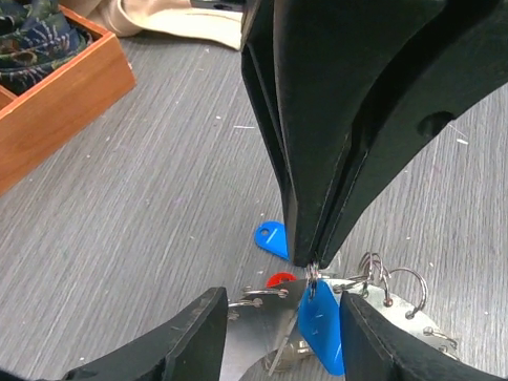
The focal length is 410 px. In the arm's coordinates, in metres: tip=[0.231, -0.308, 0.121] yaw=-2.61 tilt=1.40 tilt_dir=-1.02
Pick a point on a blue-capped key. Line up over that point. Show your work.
Blue-capped key: pixel (321, 327)
Going straight down, the gripper lands at: (288, 326)
Error right in the image ≈ 0.015 m
Error up in the image ≈ -0.011 m
Image right, in the arm's axes = (cos(yaw), sin(yaw)) = (cos(-2.61), sin(-2.61)) = (-0.862, -0.507)
Image up, in the arm's axes = (-sin(yaw), cos(yaw)) = (0.507, -0.862)
Move = error right * image right + error up * image up = 0.015 * (-0.862, -0.507) + (-0.011) * (0.507, -0.862) = (-0.019, 0.002) m
New position = tip + move = (0.231, -0.308) + (-0.019, 0.002) = (0.212, -0.306) m
Length of the move = sqrt((-0.019)^2 + 0.002^2) = 0.019 m
Lined up already (within 0.02 m)? 0.019 < 0.02, so yes
